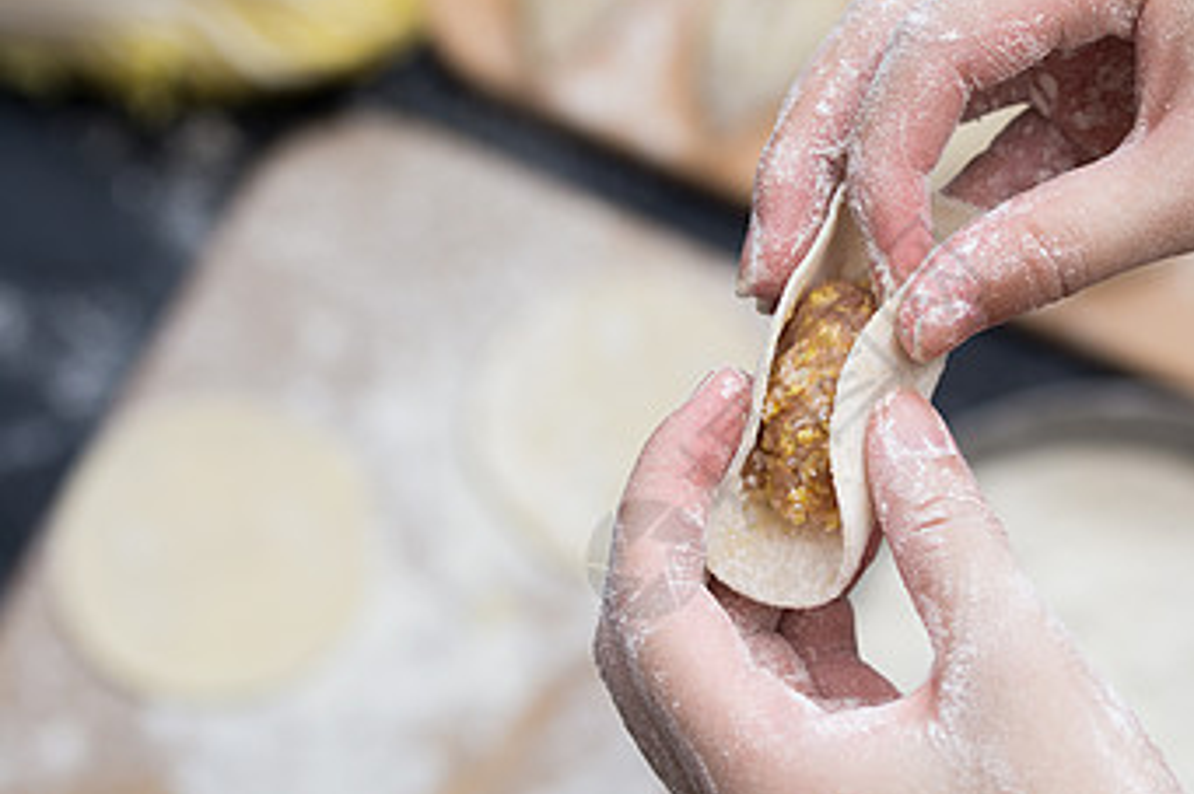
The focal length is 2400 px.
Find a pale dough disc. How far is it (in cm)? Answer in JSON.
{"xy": [208, 547], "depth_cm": 64.9}
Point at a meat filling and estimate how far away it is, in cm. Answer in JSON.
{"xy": [807, 403], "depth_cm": 44.4}
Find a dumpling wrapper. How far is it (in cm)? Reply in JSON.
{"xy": [859, 393], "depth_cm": 43.7}
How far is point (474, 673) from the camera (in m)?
0.64
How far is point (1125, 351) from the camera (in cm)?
65.7
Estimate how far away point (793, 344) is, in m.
0.45
